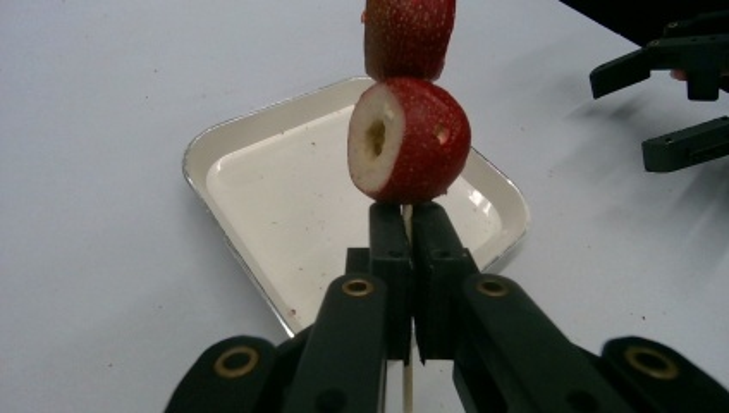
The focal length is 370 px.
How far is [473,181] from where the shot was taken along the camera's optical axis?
9.15 inches

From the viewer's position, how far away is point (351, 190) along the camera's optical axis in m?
0.215

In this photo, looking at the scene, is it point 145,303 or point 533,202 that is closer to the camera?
point 145,303

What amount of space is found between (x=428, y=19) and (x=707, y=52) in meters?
0.267

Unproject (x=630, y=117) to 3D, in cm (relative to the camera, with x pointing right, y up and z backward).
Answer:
(22.5, 7.5, -31.4)

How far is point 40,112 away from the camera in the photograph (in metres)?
0.217

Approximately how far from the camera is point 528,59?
346 millimetres

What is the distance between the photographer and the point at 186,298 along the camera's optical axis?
168 millimetres

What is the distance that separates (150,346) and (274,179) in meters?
0.101

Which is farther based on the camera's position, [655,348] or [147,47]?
[147,47]

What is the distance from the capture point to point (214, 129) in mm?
206

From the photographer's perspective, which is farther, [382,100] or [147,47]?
[147,47]

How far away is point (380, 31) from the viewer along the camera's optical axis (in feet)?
0.294

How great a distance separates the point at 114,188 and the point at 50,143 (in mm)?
50

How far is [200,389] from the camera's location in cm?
5.1

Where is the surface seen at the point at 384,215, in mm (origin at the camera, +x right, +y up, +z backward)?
(5, -2, -93)

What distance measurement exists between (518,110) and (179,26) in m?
0.274

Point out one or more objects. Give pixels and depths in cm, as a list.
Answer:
- thin wooden skewer (408,209): 9.7 cm
